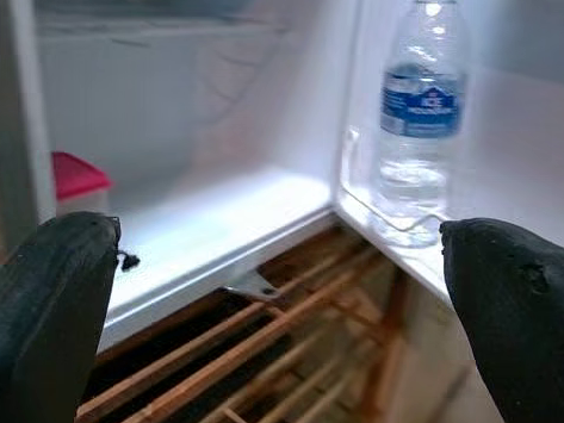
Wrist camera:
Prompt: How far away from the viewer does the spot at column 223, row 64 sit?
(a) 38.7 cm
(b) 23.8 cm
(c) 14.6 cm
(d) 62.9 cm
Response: d

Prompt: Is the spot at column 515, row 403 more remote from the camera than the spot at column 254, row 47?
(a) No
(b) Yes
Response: a

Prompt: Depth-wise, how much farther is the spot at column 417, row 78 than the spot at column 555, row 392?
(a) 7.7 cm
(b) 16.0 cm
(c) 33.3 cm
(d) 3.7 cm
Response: c

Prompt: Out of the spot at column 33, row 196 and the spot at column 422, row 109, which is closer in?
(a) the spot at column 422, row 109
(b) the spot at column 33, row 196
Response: b

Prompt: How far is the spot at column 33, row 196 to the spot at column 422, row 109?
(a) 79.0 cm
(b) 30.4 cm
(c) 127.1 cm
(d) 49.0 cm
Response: b

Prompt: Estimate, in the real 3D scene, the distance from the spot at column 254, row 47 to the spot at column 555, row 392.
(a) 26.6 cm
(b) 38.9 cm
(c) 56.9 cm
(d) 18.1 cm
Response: c

